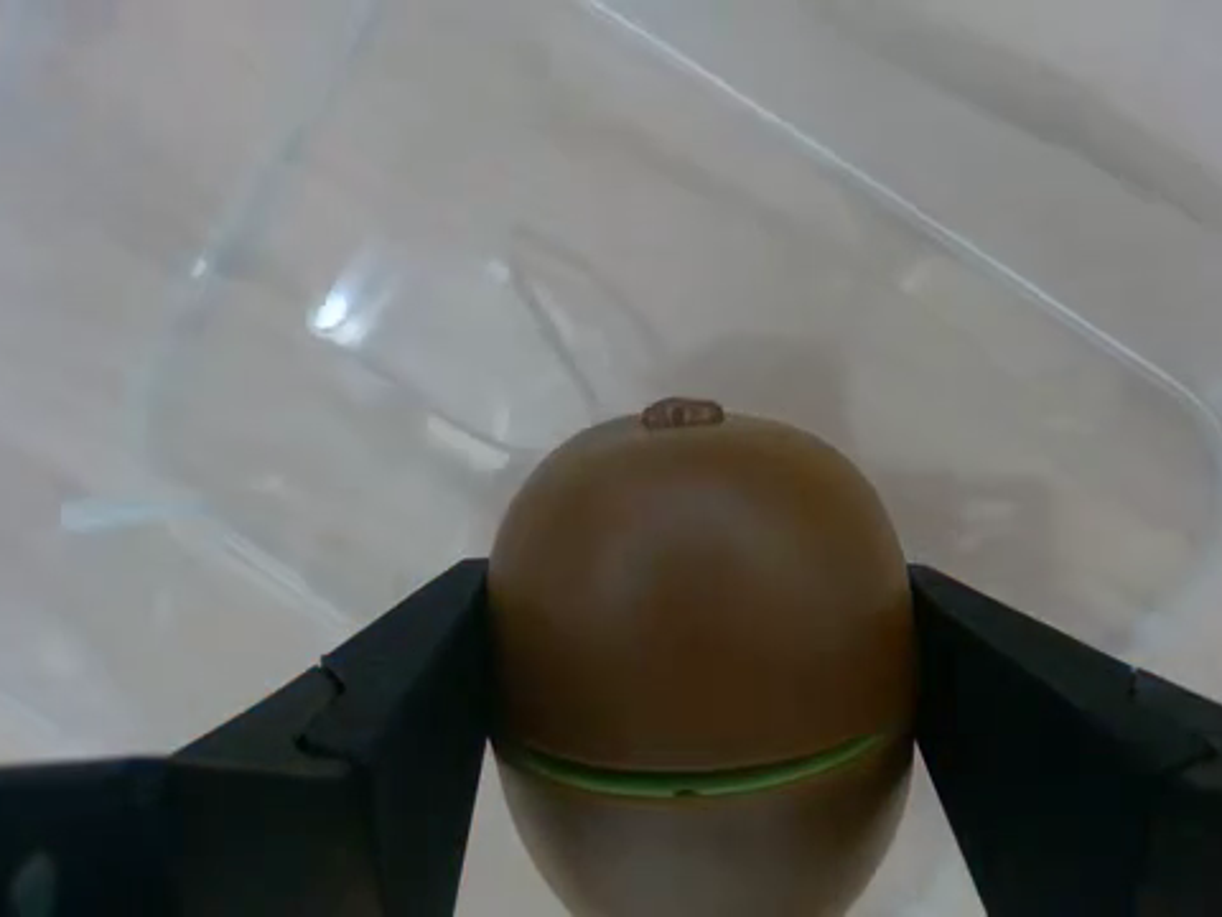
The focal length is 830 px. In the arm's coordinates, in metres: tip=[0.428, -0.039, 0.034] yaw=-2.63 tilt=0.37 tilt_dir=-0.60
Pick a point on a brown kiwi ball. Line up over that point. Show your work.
Brown kiwi ball: at (701, 599)
Where the gripper would land: (714, 610)
Offset right in the image ≈ 0.001 m
Offset up in the image ≈ 0.005 m
Image right, in the arm's axes = (cos(yaw), sin(yaw)) = (cos(-2.63), sin(-2.63)) = (-0.872, -0.490)
Image up, in the arm's axes = (-sin(yaw), cos(yaw)) = (0.490, -0.872)
Move = offset right × image right + offset up × image up = 0.001 × (-0.872, -0.490) + 0.005 × (0.490, -0.872) = (0.002, -0.005) m
Target = tip + move = (0.428, -0.039) + (0.002, -0.005) = (0.430, -0.044) m
Distance to move = √(0.002² + (-0.005)²) = 0.005 m
Lined up before moving (within 0.02 m)? 0.005 < 0.02, so yes
